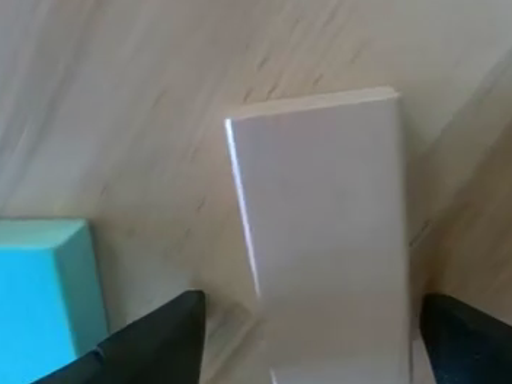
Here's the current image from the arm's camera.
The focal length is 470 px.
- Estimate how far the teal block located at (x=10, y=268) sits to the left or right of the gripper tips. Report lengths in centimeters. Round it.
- Left 6 cm.
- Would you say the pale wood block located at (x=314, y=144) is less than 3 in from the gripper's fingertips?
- Yes.
